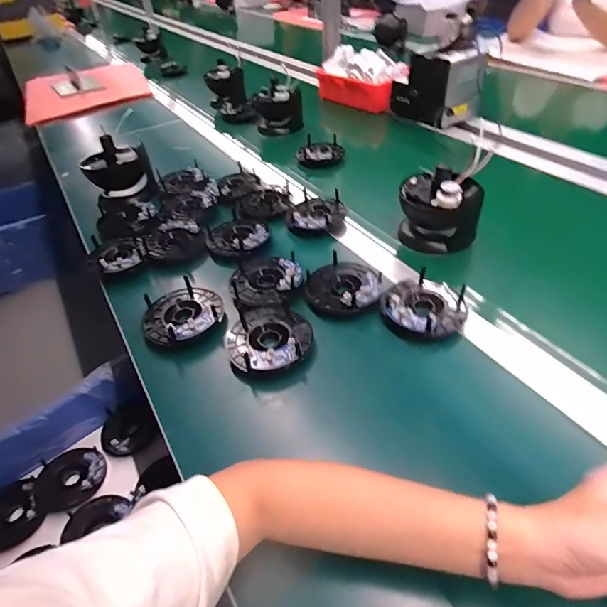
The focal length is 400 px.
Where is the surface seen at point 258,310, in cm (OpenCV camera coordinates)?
(-5.8, 1.0, 52.0)

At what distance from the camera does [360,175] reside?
1244 millimetres

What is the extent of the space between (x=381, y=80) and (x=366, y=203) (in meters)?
0.37

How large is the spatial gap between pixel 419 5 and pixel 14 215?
1.93 m

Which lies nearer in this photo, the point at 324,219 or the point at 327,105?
the point at 324,219

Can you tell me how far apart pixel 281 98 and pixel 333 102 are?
251 millimetres

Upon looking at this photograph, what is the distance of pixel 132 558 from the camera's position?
231mm

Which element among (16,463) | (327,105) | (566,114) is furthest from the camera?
(327,105)

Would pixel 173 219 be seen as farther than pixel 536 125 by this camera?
No

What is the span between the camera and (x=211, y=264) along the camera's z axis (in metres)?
0.63

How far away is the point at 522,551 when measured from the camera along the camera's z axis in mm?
249

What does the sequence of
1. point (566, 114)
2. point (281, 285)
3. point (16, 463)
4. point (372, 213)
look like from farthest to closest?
1. point (372, 213)
2. point (566, 114)
3. point (16, 463)
4. point (281, 285)

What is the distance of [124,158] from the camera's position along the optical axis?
757mm

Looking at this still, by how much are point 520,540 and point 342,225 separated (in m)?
0.54

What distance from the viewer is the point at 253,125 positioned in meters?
1.14

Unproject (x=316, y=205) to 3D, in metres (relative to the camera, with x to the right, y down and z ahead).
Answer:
(0.023, -0.171, 0.707)

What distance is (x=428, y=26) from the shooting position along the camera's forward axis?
1.57 metres

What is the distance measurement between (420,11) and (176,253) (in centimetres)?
154.4

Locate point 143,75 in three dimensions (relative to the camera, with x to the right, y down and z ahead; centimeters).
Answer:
(-65.2, -93.1, 165.5)

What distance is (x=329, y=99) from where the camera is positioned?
1.14 m

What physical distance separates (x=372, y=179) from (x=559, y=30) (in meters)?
0.75

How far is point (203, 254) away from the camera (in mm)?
630

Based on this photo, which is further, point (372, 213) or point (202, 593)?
point (372, 213)
